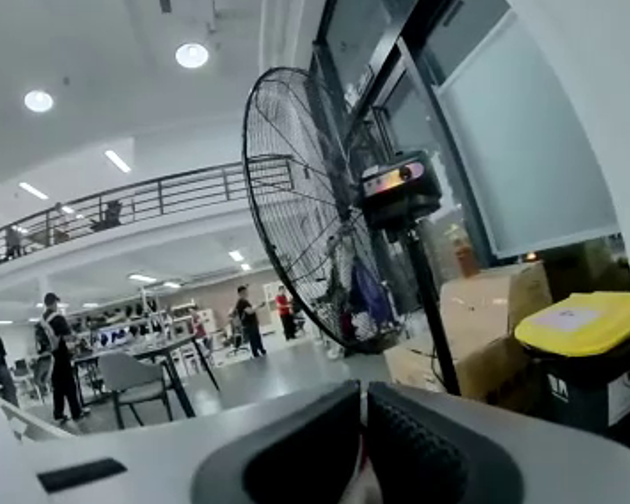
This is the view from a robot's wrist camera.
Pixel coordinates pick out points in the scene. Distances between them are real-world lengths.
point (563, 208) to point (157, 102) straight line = 6.16 meters
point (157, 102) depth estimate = 4.55 meters
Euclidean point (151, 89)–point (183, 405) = 5.12 meters
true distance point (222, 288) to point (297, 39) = 4.94 meters
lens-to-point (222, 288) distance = 5.90 meters
